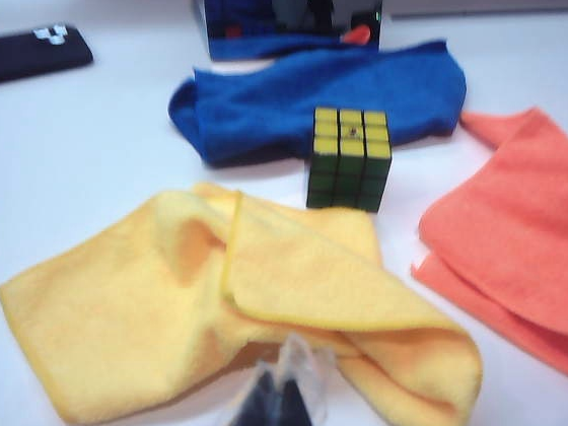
So is the orange cloth at pixel 531,241 left of the fingers, or right of them?
Options: left | right
right
distance left right from fingers to the yellow rag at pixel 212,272?
Options: 5.6 centimetres right | 5.6 centimetres left
5.6 centimetres left
How far should you strafe to line up with the blue cloth at pixel 250,118?
Options: 5.3 centimetres right | 5.3 centimetres left
5.3 centimetres left
Going 8.1 centimetres along the direction the fingers point: short of the yellow rag still?
Options: Yes | No
Yes
